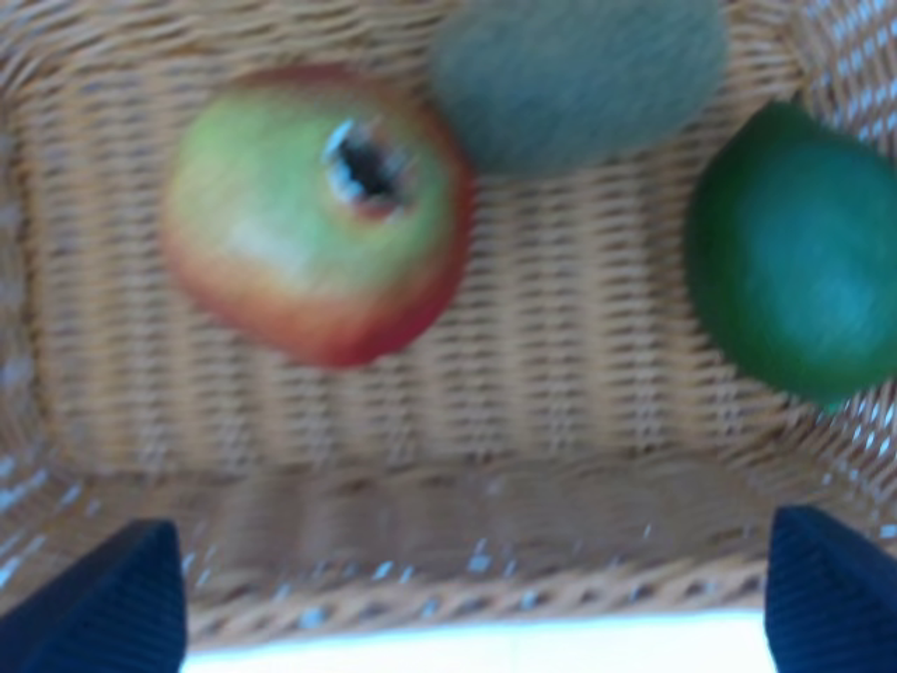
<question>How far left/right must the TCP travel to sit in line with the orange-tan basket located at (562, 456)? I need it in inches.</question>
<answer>In the left-right direction, the orange-tan basket located at (562, 456) is displaced from the claw by 1.2 inches to the right.</answer>
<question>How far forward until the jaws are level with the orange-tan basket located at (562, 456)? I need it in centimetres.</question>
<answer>Ignoring sideways offset, the orange-tan basket located at (562, 456) is ahead of the fingertips along the gripper's pointing direction by 12.7 centimetres.</answer>
